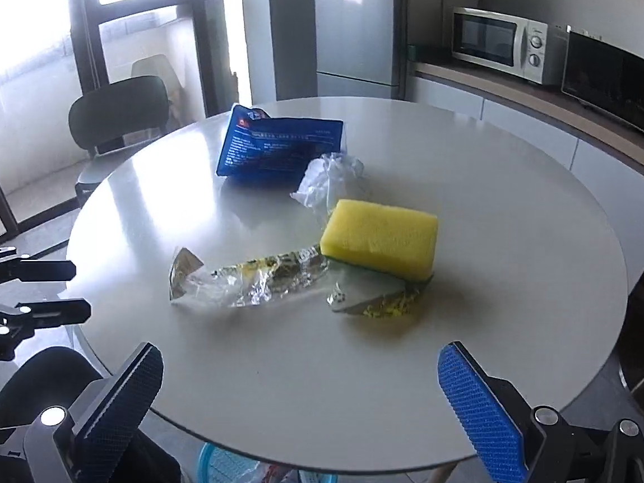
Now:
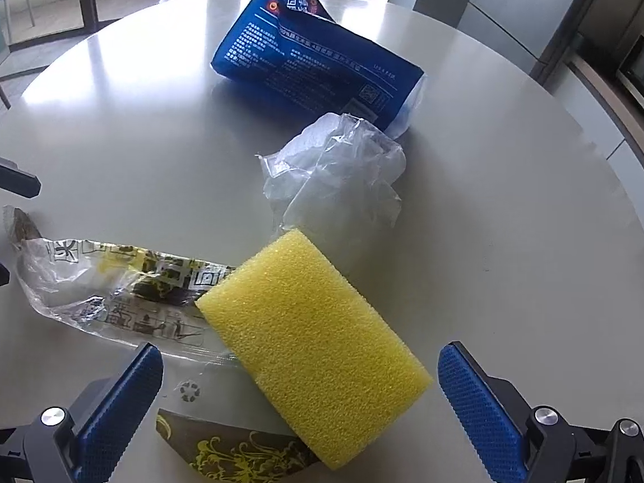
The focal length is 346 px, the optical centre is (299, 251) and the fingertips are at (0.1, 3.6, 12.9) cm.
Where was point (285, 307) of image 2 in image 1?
[360, 221]
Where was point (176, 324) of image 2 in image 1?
[307, 278]
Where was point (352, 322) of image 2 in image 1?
[391, 213]
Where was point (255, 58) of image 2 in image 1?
[243, 158]
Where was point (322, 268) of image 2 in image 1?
[363, 203]
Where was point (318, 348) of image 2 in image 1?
[385, 227]
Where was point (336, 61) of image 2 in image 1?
[293, 139]
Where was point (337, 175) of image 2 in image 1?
[340, 177]
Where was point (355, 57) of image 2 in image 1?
[303, 132]
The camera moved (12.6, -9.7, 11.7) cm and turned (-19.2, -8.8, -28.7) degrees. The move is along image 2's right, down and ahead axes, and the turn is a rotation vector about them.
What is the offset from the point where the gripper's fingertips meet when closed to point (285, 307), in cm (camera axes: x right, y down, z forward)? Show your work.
In image 1: (360, 221)
Lens distortion: small
Corrected for the turn = (360, 221) rotated by (19.2, 8.8, 28.7) degrees = (460, 150)
Shift in x = 460 − 285 = 175 px
Pixels from centre = 460 − 299 = 161 px
Depth = (focal length × move right − pixels from centre × move ahead) ÷ shift = (346 × 12.6 − 161 × 11.7) ÷ 175 = (4359.6 − 1883.7) ÷ 175 = 2475.9 ÷ 175 = 14.1 cm
Right of the camera = (x − centre x) × depth ÷ focal length = (285 − 299) × 14.1 ÷ 346 = -0.6 cm
Down from the camera = (y − centre y) × depth ÷ focal length = (307 − 251) × 14.1 ÷ 346 = 2.3 cm
From the fingertips = (right, down, depth) − fingertips = (-0.6, 2.3, 14.1) − (0.1, 3.6, 12.9) = (-0.7, -1.3, 1.2) cm
Between the fingers? no
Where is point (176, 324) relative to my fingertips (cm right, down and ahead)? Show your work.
In image 1: (307, 278)
Lens distortion: small
Corrected for the turn = (307, 278) rotated by (19.2, 8.8, 28.7) degrees = (375, 179)
Shift in x = 375 − 176 = 199 px
Pixels from centre = 375 − 299 = 76 px
Depth = (focal length × move right − pixels from centre × move ahead) ÷ shift = (346 × 12.6 − 76 × 11.7) ÷ 199 = (4359.6 − 889.2) ÷ 199 = 3470.4 ÷ 199 = 17.4 cm
Right of the camera ≈ -6.6 cm
Down from the camera ≈ 3.9 cm
From the fingertips = (right, down, depth) − fingertips = (-6.6, 3.9, 17.4) − (0.1, 3.6, 12.9) = (-6.7, 0.3, 4.5) cm
Between the fingers? no
